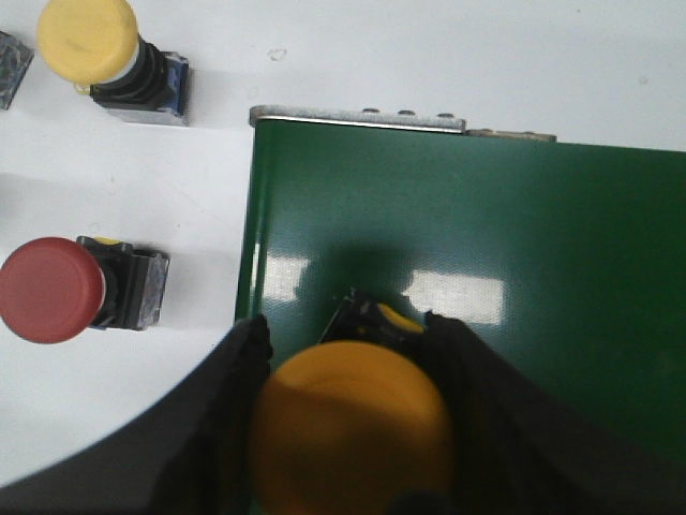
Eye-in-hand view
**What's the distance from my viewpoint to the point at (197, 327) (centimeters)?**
26.1 cm

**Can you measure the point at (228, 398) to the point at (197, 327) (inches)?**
7.0 in

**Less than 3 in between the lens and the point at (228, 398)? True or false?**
False

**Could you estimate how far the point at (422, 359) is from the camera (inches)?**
5.1 in

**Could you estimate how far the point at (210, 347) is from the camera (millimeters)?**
260 mm

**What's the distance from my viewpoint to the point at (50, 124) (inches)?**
10.7 in

